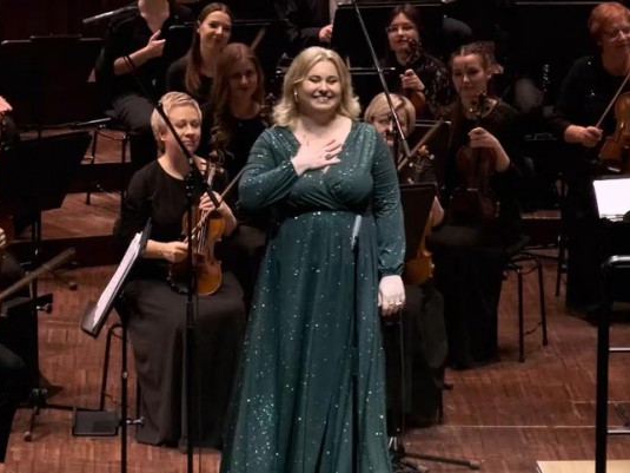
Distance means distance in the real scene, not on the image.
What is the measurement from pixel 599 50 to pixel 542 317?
136cm

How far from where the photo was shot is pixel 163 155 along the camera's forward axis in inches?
496

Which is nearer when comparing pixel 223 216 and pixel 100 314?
pixel 100 314

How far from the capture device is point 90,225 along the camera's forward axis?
55.4 feet

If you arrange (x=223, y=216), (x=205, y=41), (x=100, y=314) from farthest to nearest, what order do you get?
1. (x=205, y=41)
2. (x=223, y=216)
3. (x=100, y=314)

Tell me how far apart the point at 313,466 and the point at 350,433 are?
169mm

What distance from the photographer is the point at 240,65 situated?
13384 mm

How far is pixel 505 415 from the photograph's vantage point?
1301 centimetres

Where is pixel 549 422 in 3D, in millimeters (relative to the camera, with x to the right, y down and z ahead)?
(949, 754, 12833)

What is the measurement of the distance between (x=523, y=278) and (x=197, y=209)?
4651mm

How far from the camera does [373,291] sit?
10.4 meters

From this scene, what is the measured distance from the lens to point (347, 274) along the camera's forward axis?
10406 mm

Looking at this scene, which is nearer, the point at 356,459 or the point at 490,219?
the point at 356,459

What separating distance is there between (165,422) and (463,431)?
1.24 meters

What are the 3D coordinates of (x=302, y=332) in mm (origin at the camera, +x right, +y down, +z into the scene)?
(-43, 316, 10508)

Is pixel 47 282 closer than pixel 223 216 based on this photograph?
No

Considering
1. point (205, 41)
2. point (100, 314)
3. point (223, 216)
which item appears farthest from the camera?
point (205, 41)

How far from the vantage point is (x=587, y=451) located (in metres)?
12.2

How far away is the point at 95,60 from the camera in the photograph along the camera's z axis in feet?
54.1

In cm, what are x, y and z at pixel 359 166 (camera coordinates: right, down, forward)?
(15, -23, 1031)

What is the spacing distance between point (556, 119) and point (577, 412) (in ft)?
8.17

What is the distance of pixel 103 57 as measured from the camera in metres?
16.0

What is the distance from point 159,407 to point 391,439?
1063 millimetres
